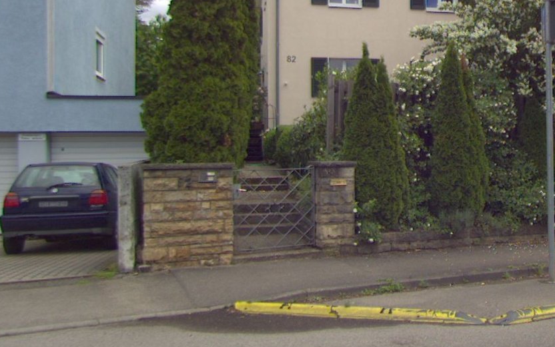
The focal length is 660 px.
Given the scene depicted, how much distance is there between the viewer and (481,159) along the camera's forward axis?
10145 mm

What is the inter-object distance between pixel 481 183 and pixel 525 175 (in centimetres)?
80

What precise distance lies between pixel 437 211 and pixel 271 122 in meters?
8.61

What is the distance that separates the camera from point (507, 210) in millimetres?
10192

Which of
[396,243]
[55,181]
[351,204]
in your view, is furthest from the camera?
[55,181]

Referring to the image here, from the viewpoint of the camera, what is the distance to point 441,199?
32.4 ft

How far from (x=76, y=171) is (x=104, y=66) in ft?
34.5

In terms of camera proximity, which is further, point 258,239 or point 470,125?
point 470,125

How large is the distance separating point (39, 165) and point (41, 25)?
175 inches

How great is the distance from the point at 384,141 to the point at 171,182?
9.82ft

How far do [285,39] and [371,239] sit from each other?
13.7 metres

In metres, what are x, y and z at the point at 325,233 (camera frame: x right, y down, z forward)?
(0.68, 0.80, 9.26)

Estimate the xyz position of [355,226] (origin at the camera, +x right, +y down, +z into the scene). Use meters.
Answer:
(1.13, 0.74, 9.47)

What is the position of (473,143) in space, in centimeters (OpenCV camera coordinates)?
(310, -45, 1005)

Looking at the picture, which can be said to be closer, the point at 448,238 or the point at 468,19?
the point at 448,238

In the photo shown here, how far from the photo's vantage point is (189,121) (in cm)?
909

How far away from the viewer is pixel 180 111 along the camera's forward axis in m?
9.02

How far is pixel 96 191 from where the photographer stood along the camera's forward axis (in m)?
11.1

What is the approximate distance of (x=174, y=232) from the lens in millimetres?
8643

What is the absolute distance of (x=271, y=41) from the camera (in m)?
21.9

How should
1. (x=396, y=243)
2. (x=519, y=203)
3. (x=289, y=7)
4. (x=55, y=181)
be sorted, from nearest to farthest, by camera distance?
(x=396, y=243) < (x=519, y=203) < (x=55, y=181) < (x=289, y=7)

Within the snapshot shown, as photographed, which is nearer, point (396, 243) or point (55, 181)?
point (396, 243)

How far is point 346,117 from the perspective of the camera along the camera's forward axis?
9.69 meters
